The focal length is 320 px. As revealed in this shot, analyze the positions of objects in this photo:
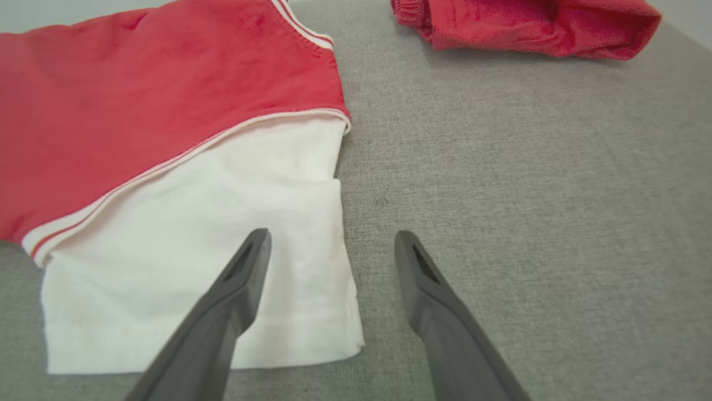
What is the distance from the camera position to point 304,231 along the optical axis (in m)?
0.126

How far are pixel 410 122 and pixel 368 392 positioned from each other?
13.5cm

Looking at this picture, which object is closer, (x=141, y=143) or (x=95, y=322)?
(x=95, y=322)

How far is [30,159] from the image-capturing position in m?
0.164

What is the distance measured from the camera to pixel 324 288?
0.117 meters

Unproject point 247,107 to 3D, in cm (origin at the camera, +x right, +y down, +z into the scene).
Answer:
(-6.0, -5.1, 17.4)

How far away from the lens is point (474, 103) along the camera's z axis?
19.0cm

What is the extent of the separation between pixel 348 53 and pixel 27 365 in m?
0.248

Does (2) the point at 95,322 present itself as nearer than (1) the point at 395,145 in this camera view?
Yes

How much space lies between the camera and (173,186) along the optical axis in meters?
0.138

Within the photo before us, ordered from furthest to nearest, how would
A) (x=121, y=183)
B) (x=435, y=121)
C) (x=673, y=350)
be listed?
(x=435, y=121) → (x=121, y=183) → (x=673, y=350)

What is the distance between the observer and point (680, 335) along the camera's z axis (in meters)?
0.112

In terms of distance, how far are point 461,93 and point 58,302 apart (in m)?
0.224

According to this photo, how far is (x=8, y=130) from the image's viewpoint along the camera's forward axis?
0.577ft

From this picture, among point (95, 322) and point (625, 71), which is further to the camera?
point (625, 71)

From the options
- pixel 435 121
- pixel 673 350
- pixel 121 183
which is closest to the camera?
pixel 673 350

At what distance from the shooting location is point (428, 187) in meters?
0.153

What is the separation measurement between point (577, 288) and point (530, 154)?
7.0 centimetres

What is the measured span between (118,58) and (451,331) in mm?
273

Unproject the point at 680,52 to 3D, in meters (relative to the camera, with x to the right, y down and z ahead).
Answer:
(0.226, -0.103, 0.226)

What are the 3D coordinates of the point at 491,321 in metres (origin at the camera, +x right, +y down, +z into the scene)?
(0.049, 0.044, 0.116)

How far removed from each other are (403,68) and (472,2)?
0.057 meters

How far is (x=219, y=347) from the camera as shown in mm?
69
